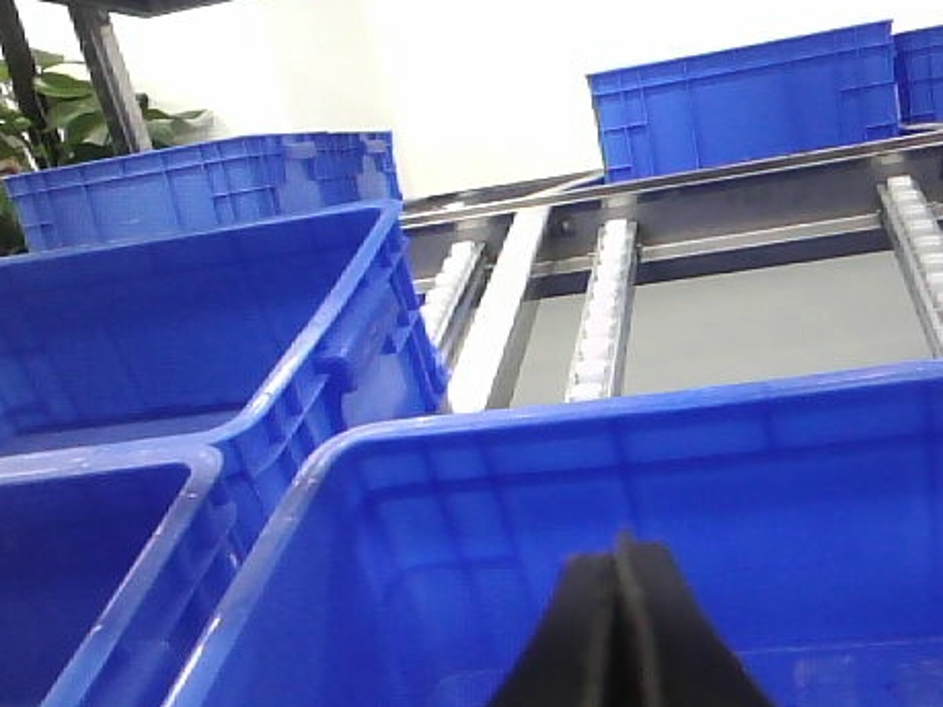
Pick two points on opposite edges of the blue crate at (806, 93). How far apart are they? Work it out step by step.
Physical size ≈ 38.7 cm
Edge pixels: (598, 127), (892, 78)
Apparent size = sqrt((892 - 598)^2 + (127 - 78)^2) = 298 px
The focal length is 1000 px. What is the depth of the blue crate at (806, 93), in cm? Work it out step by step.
Depth = focal length * physical size / apparent size = 1000 * 38.7 / 298 = 129.9 cm
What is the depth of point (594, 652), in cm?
9.0
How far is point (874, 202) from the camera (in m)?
1.053
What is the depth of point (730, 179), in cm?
105.4
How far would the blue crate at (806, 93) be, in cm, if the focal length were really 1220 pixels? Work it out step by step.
Depth = focal length * physical size / apparent size = 1220 * 38.7 / 298 = 158.4 cm
